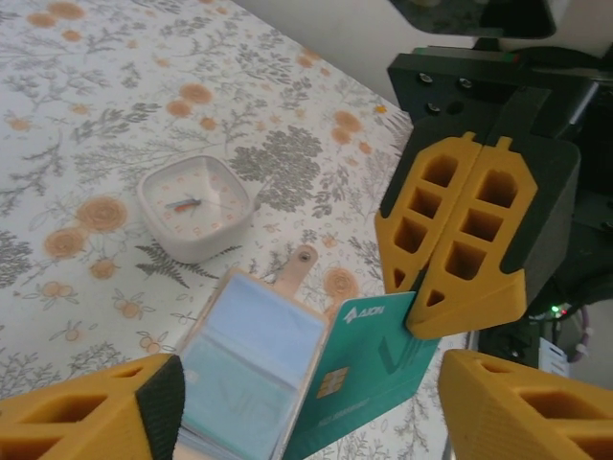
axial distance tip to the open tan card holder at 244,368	6.0 inches
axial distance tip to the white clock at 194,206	9.8 inches
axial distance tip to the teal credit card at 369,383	0.7 inches
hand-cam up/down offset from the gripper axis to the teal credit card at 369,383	Down by 0.9 inches
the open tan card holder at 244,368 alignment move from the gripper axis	Left by 1.9 inches, then down by 6.1 inches
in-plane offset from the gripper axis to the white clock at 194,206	Left by 4.0 inches, then down by 2.2 inches
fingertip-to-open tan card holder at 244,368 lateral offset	Left by 1.9 inches
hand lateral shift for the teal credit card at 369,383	Right by 0.8 inches
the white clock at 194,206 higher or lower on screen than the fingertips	Higher
